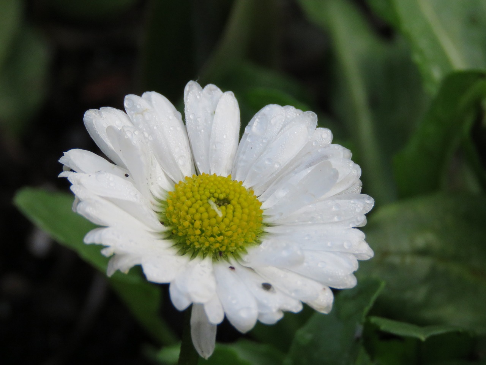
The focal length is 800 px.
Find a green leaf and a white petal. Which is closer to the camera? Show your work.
Green leaf: pixel (73, 236), depth ≈ 8.0 cm
White petal: pixel (325, 238), depth ≈ 6.0 cm
Comparison: 6.0 < 8.0
Answer: white petal
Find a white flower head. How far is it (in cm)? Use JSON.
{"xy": [222, 205], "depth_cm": 6.6}
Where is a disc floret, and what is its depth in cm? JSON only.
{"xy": [212, 216], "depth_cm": 6.5}
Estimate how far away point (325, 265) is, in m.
0.057
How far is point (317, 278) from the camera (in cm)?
5.7
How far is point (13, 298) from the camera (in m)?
0.097
